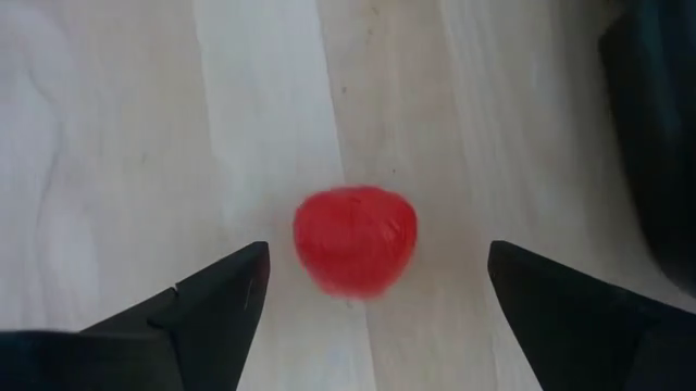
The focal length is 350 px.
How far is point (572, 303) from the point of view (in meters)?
0.073

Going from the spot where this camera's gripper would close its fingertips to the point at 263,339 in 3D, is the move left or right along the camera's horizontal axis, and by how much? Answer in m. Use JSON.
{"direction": "left", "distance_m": 0.042}

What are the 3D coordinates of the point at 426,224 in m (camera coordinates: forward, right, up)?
(0.135, 0.029, -0.010)

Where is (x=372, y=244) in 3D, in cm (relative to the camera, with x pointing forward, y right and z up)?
(10.1, 0.6, -1.3)

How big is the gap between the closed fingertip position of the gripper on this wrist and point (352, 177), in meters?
0.037

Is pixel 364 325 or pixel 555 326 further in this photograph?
pixel 364 325

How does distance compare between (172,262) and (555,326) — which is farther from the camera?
(172,262)

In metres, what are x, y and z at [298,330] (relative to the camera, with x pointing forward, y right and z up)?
(0.130, -0.019, -0.049)

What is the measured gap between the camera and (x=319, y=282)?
107 mm

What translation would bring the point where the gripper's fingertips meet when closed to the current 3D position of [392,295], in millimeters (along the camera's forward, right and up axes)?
(23, 5, -18)

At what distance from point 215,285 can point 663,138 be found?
130 mm

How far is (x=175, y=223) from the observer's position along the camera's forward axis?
0.424ft

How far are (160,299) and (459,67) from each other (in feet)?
0.420

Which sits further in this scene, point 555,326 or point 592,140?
point 592,140

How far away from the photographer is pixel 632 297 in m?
0.070

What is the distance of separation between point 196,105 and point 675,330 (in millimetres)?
145

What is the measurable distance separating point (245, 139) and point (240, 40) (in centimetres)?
3.8

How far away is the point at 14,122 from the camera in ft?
0.419

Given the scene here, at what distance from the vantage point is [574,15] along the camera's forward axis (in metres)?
0.141

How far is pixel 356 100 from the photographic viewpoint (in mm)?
135

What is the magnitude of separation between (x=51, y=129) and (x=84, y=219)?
1.40 inches

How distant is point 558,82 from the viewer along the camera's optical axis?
140 millimetres

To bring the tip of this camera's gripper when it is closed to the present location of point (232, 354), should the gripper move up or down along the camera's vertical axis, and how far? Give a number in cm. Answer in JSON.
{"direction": "down", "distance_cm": 1.7}

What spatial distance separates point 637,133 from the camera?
0.118 metres
